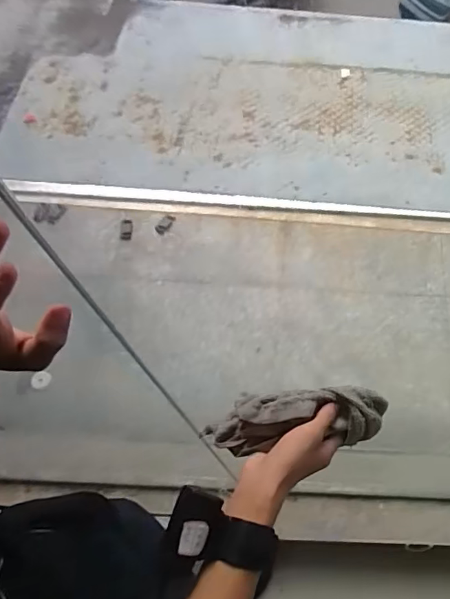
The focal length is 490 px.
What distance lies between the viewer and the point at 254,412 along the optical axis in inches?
19.45

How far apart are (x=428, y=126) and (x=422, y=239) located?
62.3cm

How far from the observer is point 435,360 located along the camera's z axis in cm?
155.7

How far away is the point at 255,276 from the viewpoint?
1.893 metres

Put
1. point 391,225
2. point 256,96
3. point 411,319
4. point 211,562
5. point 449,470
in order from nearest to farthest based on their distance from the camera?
point 211,562
point 449,470
point 411,319
point 391,225
point 256,96

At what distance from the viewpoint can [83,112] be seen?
2.400 metres

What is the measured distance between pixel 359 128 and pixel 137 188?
97.0cm

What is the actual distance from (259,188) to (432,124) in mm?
854

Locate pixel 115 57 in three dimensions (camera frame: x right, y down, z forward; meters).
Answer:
(-0.453, -1.075, 2.557)

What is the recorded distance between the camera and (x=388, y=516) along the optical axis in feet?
3.919

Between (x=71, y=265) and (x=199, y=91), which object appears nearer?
(x=71, y=265)

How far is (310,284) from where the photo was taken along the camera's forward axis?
6.004ft

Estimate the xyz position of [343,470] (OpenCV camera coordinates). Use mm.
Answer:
(315, 468, 1254)

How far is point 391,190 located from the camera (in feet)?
6.406

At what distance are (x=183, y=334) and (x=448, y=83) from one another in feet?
5.684

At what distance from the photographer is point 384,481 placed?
4.055 feet

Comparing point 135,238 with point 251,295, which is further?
point 135,238

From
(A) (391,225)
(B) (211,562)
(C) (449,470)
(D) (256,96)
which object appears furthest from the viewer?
(D) (256,96)

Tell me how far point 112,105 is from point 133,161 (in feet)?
1.165

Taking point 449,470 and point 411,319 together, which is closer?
point 449,470

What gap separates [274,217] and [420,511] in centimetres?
124.4

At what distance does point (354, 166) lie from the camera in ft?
6.747

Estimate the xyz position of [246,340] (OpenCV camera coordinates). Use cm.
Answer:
(7.8, 14.3, 172.0)
